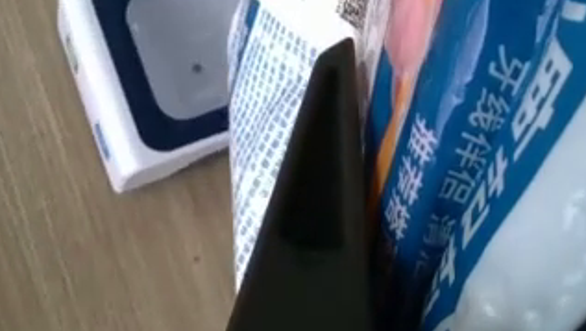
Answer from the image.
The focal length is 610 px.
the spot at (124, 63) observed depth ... 11 in
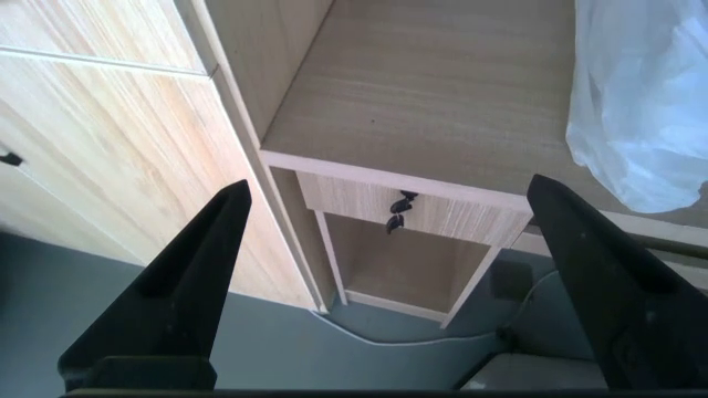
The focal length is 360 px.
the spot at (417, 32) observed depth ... 21 in
